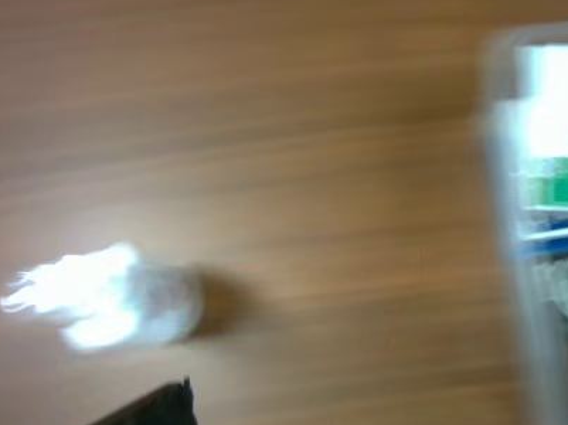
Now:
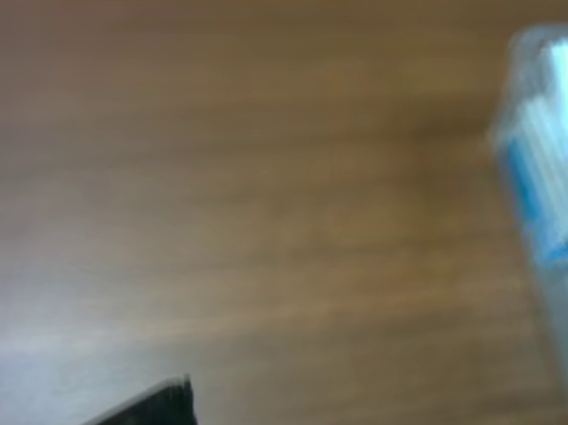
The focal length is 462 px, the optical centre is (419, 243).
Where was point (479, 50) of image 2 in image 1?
[479, 15]
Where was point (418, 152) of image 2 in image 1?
[406, 138]
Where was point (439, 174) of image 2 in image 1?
[425, 162]
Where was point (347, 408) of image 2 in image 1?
[333, 376]
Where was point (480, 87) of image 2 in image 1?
[476, 61]
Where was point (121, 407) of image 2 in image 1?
[159, 368]
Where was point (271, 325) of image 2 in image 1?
[271, 305]
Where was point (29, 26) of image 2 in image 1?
[44, 13]
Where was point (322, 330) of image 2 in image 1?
[313, 311]
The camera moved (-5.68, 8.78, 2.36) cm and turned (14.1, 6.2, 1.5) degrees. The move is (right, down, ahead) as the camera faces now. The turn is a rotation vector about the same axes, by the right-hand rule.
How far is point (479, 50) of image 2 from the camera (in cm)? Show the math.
Match in image 1: (479, 15)
Lens distortion: small
Without the rotation = (479, 15) rotated by (-14.1, -6.2, -1.5) degrees = (422, 144)
Shift in y = 144 - 50 = 94 px
Pixels from centre = 144 - 243 = -99 px
Depth = (focal length · move down - pixels from centre · move ahead) / shift = (462 · 8.78 - (-99) · 2.36) / 94 = (4056.36 - (-233.64)) / 94 = 4290 / 94 = 45.6 cm
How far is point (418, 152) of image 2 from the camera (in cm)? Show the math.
Match in image 1: (406, 138)
Lens distortion: small
Without the rotation = (406, 138) rotated by (-14.1, -6.2, -1.5) degrees = (355, 254)
Shift in y = 254 - 152 = 102 px
Pixels from centre = 254 - 243 = 11 px
Depth = (focal length · move down - pixels from centre · move ahead) / shift = (462 · 8.78 - 11 · 2.36) / 102 = (4056.36 - 25.96) / 102 = 4030.4 / 102 = 39.5 cm
